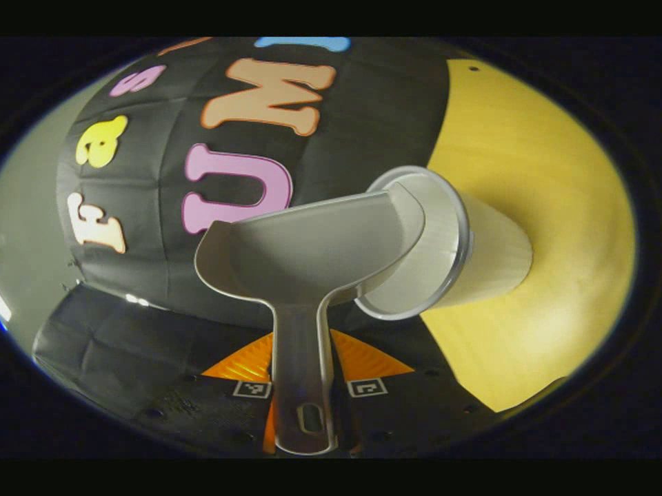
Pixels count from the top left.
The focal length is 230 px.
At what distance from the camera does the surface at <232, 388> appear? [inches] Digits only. 2.4
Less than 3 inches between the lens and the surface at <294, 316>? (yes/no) no
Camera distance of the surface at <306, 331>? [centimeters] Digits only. 10.5
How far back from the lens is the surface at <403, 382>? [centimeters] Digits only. 6.7
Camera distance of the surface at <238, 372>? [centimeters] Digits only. 7.7
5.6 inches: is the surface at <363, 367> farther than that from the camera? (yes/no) no
